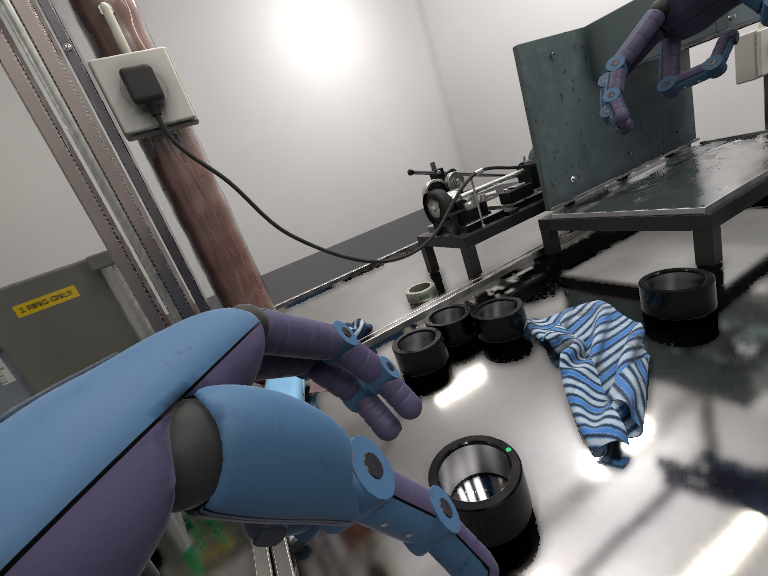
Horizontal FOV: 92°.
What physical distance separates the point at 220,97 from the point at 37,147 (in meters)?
1.292

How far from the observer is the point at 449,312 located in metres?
0.558

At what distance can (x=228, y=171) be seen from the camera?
3.113m

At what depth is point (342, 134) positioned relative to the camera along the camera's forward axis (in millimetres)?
3464

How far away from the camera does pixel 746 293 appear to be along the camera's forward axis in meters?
0.407

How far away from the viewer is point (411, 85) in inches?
144.84

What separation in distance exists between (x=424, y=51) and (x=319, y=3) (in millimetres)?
1067

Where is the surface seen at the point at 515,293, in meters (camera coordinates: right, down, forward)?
(0.212, 0.009, 0.603)

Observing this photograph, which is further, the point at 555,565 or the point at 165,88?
the point at 165,88

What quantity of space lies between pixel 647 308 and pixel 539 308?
0.131m

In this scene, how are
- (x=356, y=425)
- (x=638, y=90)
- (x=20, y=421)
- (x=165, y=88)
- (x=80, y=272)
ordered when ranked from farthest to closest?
(x=638, y=90) > (x=80, y=272) > (x=165, y=88) > (x=356, y=425) > (x=20, y=421)

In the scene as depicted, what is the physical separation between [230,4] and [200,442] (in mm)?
3850

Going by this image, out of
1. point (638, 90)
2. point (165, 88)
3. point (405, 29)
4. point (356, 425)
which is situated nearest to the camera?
point (356, 425)

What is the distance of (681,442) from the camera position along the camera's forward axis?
0.895 feet

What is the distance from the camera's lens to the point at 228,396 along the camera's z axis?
8.3 centimetres

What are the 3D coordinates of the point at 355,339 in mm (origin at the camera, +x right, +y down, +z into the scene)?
(-14, 25, 184)

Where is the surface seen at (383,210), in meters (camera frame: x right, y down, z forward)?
(-0.005, -0.774, 3.740)

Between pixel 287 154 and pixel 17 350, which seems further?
pixel 287 154

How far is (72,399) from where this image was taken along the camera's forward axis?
6.7 centimetres

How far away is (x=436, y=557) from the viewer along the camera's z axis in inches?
5.19

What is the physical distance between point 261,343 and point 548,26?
3.332m

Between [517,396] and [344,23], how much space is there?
388.1 cm
